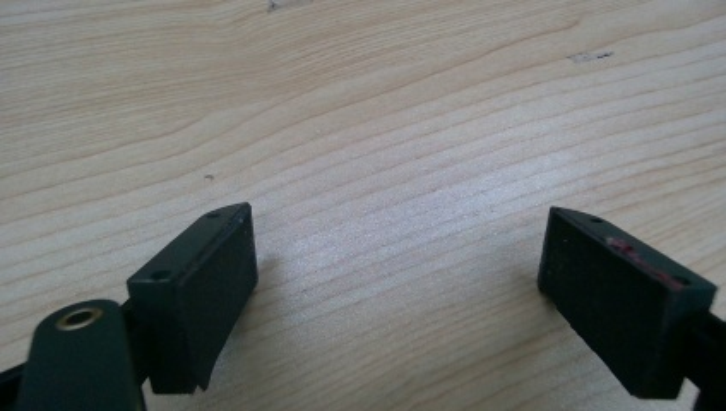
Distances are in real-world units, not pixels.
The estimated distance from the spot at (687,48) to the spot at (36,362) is 22.3 cm.
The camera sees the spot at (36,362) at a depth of 5.1 cm.
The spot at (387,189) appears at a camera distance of 12.2 cm.
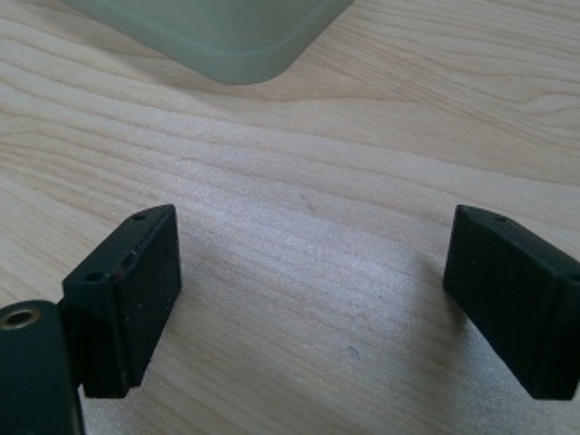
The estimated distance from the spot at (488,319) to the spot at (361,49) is 10.9 cm.
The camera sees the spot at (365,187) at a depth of 12.0 cm.
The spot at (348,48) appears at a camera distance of 14.9 cm.
